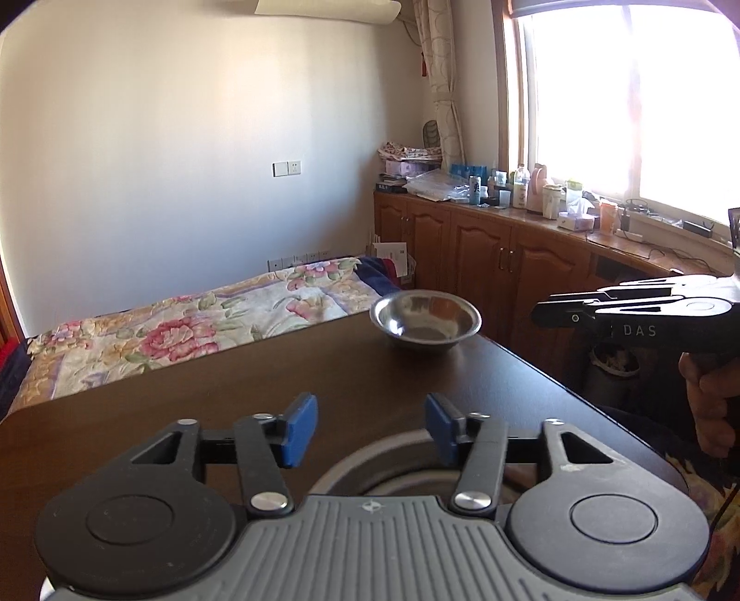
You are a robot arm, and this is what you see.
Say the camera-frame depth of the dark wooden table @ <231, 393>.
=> 33.0cm
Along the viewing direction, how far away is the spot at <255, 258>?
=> 198.4cm
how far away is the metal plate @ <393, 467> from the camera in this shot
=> 19.2cm
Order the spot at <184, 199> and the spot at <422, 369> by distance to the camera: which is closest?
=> the spot at <422, 369>
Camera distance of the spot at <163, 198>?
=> 156.5cm
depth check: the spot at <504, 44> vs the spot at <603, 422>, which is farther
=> the spot at <504, 44>
